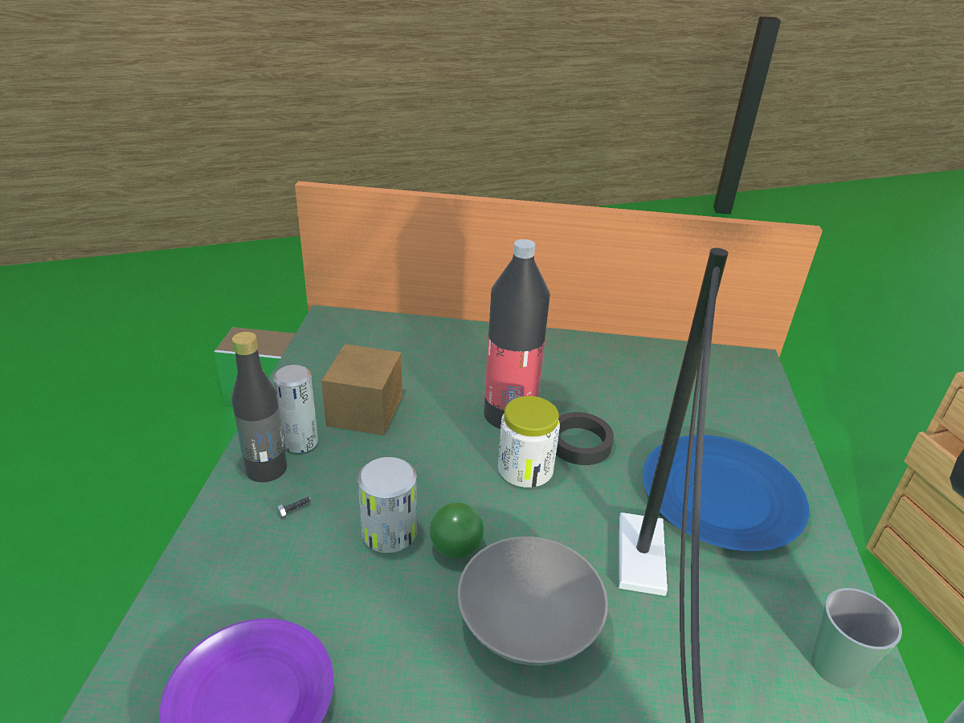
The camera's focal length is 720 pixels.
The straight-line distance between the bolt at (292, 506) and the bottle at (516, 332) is 40.0 centimeters.
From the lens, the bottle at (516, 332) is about 106.0 centimeters away.
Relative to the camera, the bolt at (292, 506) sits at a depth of 99.6 centimeters.
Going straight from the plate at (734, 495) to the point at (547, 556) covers 32.9 centimeters.
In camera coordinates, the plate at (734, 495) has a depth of 106.4 centimeters.
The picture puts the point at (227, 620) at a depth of 85.7 centimeters.
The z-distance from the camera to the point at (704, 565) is 95.9 centimeters.
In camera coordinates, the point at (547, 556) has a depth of 91.7 centimeters.
